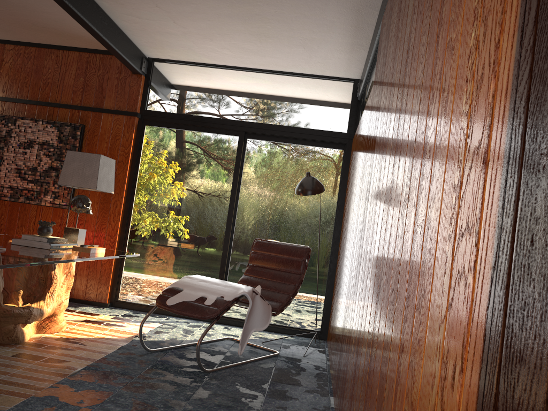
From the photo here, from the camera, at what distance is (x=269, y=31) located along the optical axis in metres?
3.89

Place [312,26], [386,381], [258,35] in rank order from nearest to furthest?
1. [386,381]
2. [312,26]
3. [258,35]

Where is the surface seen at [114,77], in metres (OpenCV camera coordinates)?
(-1.64, -1.31, 4.86)

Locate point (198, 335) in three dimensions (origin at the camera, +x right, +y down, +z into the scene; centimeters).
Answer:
(-64, 111, 404)

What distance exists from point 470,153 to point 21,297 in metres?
3.30

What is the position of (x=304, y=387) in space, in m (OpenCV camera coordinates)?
(0.20, 1.16, 3.04)

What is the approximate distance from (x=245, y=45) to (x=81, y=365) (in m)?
2.91

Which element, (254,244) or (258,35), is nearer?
(258,35)

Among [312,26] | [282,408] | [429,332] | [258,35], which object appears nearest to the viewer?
[429,332]

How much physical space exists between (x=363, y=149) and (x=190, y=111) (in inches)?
90.8

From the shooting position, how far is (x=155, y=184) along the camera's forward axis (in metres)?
4.83

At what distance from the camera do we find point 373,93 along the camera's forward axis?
2.92m

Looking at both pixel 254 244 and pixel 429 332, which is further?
pixel 254 244

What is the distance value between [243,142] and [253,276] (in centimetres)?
142

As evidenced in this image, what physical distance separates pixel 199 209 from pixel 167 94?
1.24 m

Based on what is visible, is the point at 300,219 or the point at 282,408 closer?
the point at 282,408

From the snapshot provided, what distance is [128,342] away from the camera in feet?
11.5

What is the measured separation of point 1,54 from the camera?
16.4 ft

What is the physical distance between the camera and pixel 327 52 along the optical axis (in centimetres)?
414

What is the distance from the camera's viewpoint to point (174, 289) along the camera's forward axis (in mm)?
3391

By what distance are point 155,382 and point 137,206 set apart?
7.95 ft

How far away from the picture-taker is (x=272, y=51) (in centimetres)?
429

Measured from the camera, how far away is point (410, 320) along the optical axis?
41.9 inches
